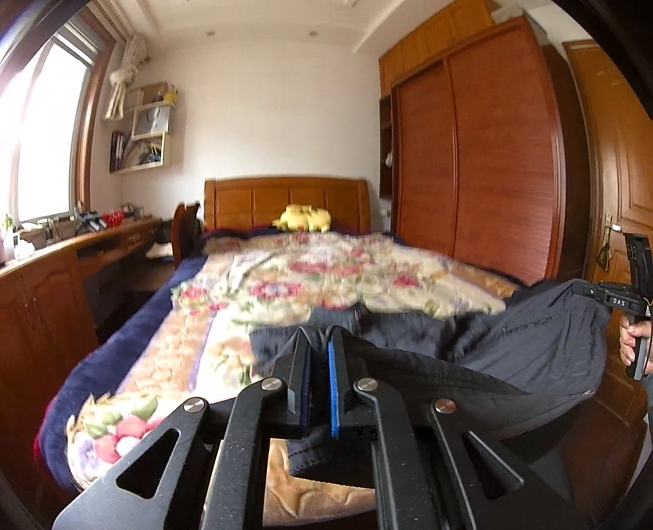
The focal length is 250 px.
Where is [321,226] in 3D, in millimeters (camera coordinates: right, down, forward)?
(18, -375, 1897)

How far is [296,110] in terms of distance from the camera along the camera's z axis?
1.817 meters

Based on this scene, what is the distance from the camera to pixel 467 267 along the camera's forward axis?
1.019 m

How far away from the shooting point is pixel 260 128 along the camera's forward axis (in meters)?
1.807

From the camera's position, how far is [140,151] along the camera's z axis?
144.8cm

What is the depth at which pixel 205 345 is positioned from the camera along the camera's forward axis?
0.559 metres

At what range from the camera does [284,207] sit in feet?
6.572

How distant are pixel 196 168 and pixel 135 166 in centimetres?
54.4

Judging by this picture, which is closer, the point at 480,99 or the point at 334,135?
the point at 480,99

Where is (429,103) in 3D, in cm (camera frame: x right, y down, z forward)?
(73.6, -113.8, 125.8)

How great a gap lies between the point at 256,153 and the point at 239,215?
0.539m

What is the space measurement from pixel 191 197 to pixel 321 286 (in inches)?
60.76

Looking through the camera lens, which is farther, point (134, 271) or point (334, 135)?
point (334, 135)

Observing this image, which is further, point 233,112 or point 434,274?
point 233,112

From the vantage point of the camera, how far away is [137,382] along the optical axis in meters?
0.387

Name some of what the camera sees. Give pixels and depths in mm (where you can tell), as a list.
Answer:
- wooden headboard (286,202): 1999 mm
- wardrobe (482,163): 997 mm
- wooden desk (61,261)
- large dark jacket (531,355)
- floral blanket (327,265): 1264 mm
- yellow plush toy (304,216): 1877 mm

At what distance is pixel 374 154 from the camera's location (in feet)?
6.844

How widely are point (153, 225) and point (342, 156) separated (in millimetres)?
1697
